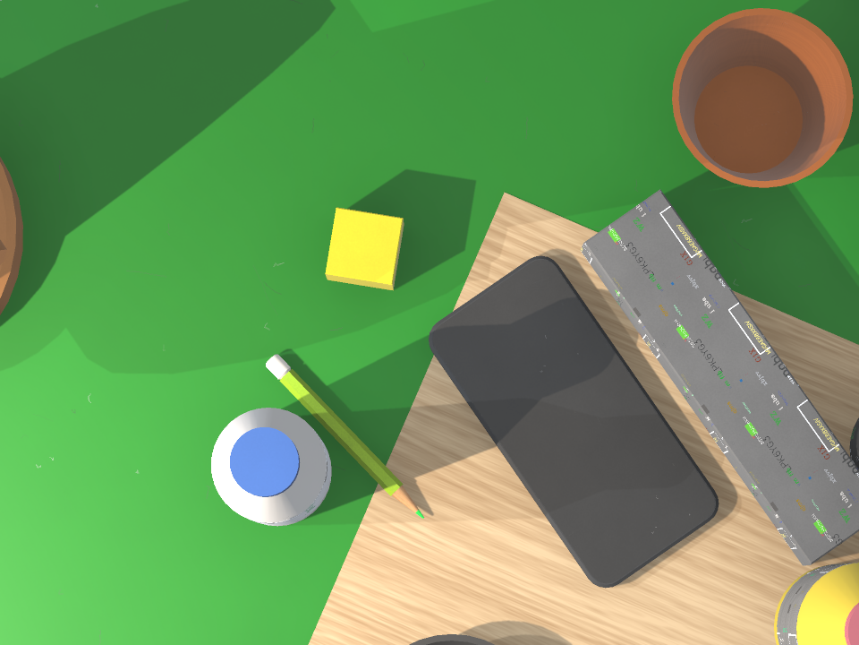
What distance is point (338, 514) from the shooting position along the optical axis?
1.630 m

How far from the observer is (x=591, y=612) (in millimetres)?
1626

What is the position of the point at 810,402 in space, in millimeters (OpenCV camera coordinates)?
(174, 37, 1596)

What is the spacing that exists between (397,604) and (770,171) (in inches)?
10.49

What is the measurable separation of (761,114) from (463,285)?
0.162 metres

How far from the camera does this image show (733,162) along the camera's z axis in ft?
5.374

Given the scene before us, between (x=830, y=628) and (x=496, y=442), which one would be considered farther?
(x=496, y=442)

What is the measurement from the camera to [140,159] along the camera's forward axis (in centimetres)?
164.3

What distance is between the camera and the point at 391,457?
1.631 meters

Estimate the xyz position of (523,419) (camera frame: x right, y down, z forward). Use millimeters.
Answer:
(44, 45, 1624)

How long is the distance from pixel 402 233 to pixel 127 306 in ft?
0.439

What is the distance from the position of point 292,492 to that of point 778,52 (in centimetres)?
31.1

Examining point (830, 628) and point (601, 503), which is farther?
point (601, 503)

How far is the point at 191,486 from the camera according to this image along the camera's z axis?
5.351ft

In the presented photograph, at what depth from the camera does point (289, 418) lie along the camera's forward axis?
154.2 centimetres

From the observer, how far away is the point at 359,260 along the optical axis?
1.608m
